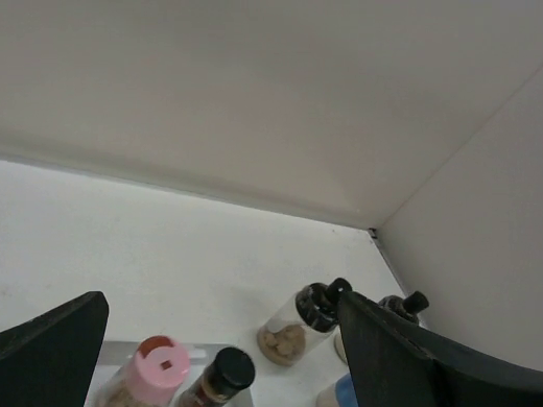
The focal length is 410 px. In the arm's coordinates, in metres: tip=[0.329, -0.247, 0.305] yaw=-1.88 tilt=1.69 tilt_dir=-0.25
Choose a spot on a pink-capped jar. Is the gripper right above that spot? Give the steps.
Pink-capped jar: pixel (133, 401)
Going straight down, the gripper lands: below the picture
Offset right in the picture ≈ 0.025 m
Offset up in the picture ≈ 0.068 m
Picture right, in the arm's axes = (cos(yaw), sin(yaw)) = (cos(-1.88), sin(-1.88)) = (-0.304, -0.953)
Picture up, in the arm's axes = (-sin(yaw), cos(yaw)) = (0.953, -0.304)
Move = offset right × picture right + offset up × picture up = 0.025 × (-0.304, -0.953) + 0.068 × (0.953, -0.304) = (0.057, -0.044) m
New position = tip + move = (0.329, -0.247) + (0.057, -0.044) = (0.386, -0.291) m
Length of the move = √(0.057² + (-0.044)²) = 0.072 m
Lined up (within 0.02 m)? 0.072 ≥ 0.02, so no
